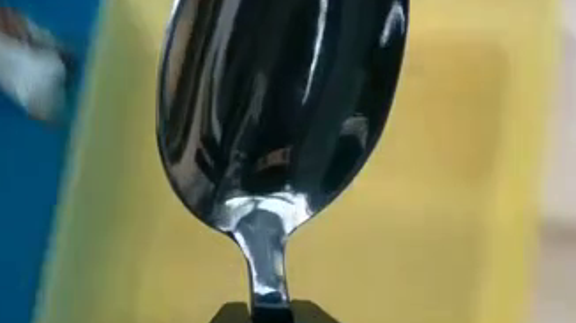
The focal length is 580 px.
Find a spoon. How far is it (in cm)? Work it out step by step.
Pixel: (287, 29)
Opposite edges: (157, 95), (381, 132)
Span in pixels = √((381 − 157)² + (132 − 95)²) = 227 px
Real span ≈ 4.1 cm
Distance from the camera = focal length × real span ÷ span in pixels = 580 × 4.1 ÷ 227 = 10.5 cm
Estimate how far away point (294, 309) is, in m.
0.103
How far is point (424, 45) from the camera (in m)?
0.278
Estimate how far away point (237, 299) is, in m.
0.289
